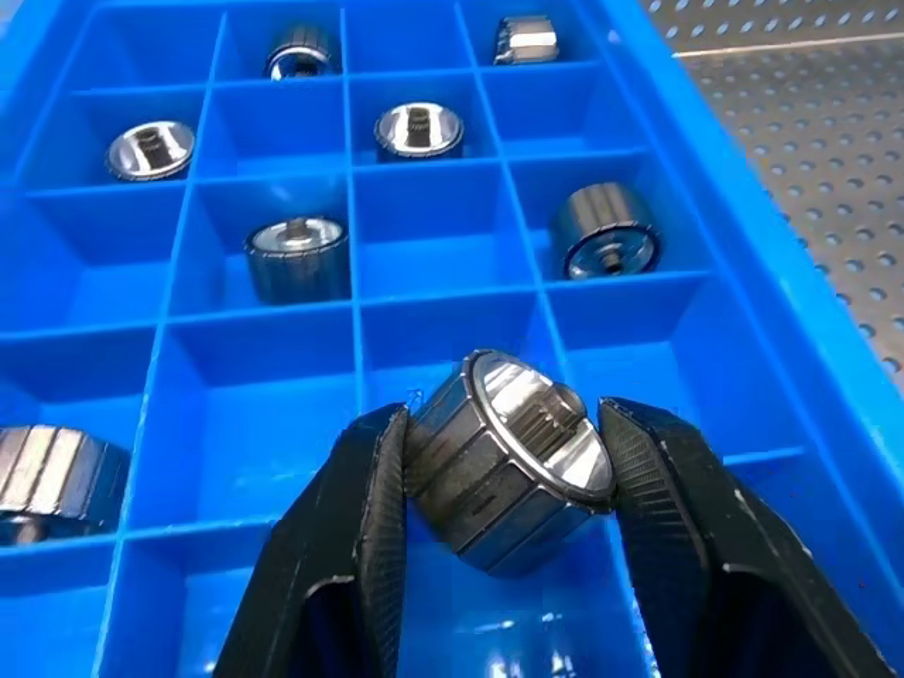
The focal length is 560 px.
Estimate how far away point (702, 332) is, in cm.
16.4
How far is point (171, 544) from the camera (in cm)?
12.1
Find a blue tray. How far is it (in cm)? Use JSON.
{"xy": [139, 342], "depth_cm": 15.0}
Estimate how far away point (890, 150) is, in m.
0.266
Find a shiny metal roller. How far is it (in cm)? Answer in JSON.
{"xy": [506, 459], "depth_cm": 9.2}
